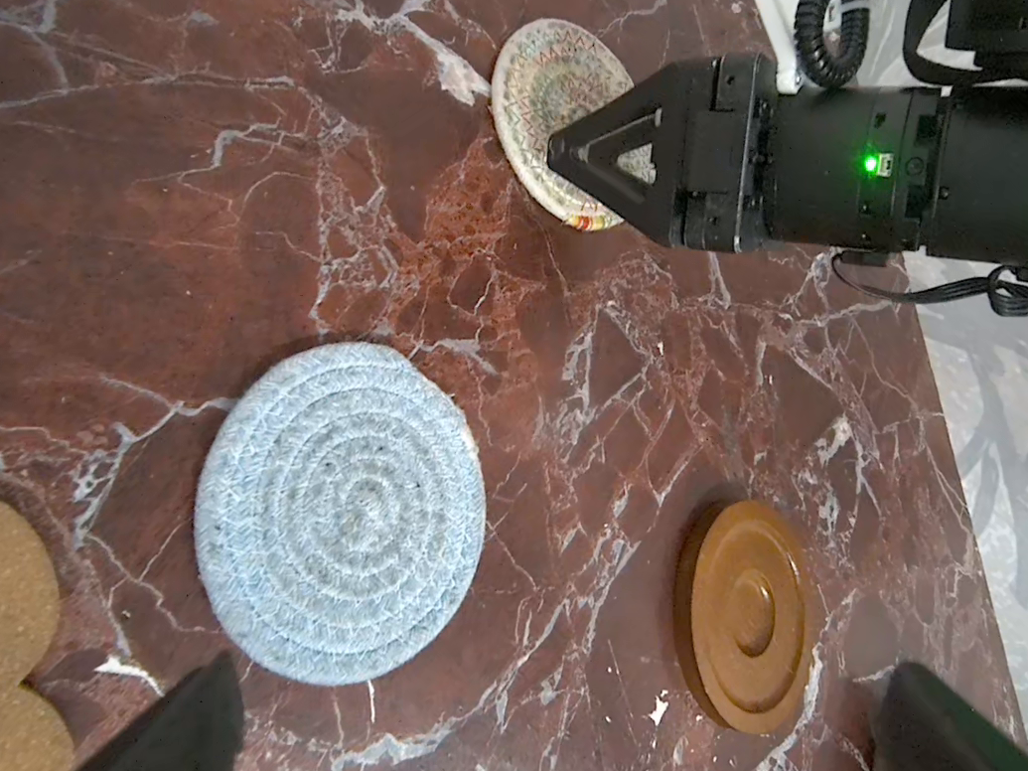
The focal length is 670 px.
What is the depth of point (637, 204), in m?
0.276
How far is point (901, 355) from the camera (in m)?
0.551
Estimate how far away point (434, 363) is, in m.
0.275
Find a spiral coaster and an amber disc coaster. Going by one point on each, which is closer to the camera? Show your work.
Spiral coaster: pixel (340, 486), depth ≈ 23.5 cm
Amber disc coaster: pixel (744, 589), depth ≈ 36.5 cm
Compare the depths: 23.5 < 36.5
Answer: spiral coaster
